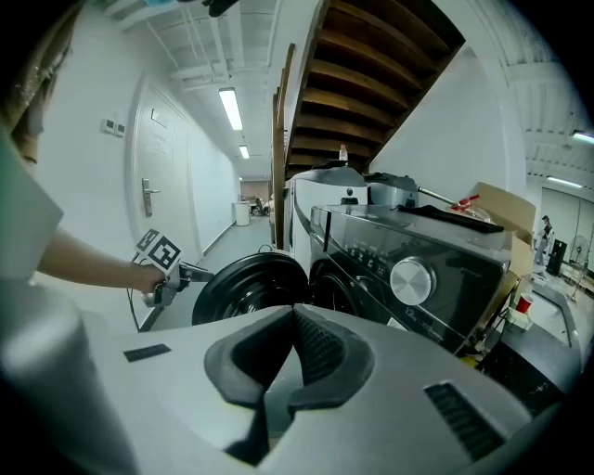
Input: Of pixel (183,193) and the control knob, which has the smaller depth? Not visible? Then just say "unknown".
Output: control knob
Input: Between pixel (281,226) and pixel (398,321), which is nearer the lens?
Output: pixel (398,321)
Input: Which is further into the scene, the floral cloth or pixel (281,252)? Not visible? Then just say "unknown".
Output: unknown
